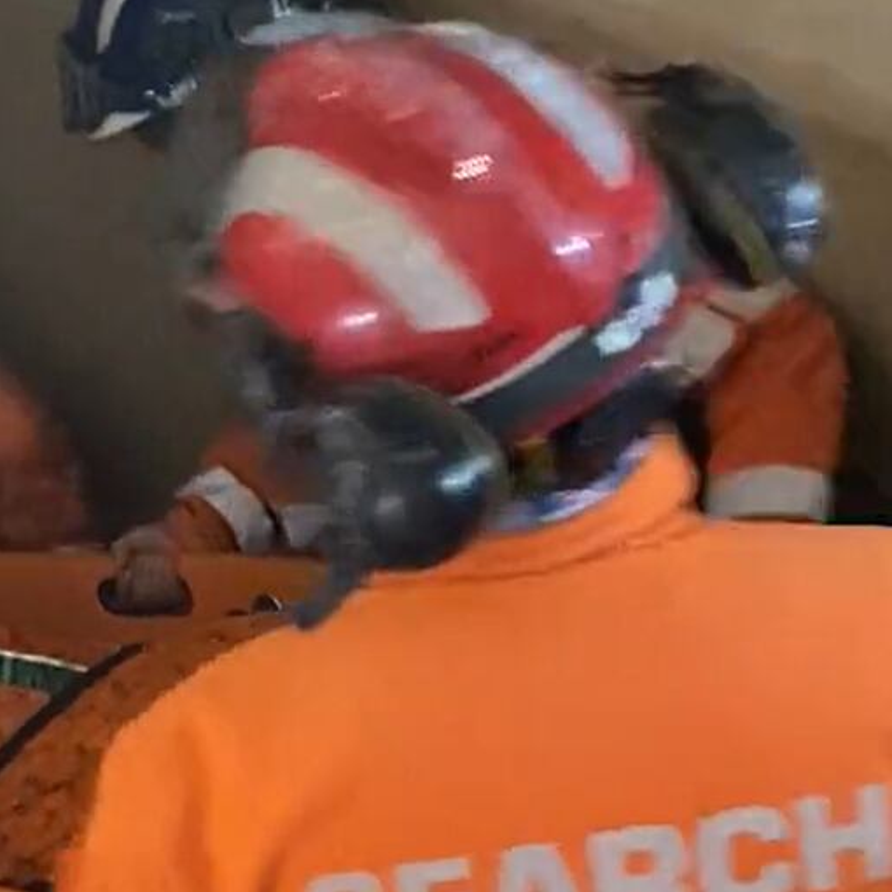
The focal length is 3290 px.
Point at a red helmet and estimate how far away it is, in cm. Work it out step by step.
Location: (452, 224)
Edge pixels: (249, 126), (662, 322)
Apparent size = √((662 − 249)² + (322 − 126)²) = 457 px
Real size ≈ 27.9 cm
Depth = focal length × real size ÷ apparent size = 3290 × 27.9 ÷ 457 = 200.9 cm
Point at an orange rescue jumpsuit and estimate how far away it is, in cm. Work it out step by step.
Location: (740, 411)
Edge pixels: (163, 522), (845, 385)
Apparent size = √((845 − 163)² + (522 − 385)²) = 696 px
Real size ≈ 57.6 cm
Depth = focal length × real size ÷ apparent size = 3290 × 57.6 ÷ 696 = 272.3 cm
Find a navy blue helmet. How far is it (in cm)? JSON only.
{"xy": [188, 6], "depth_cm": 300.6}
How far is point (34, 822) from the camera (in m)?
2.822
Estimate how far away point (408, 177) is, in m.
1.993
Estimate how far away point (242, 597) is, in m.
3.064
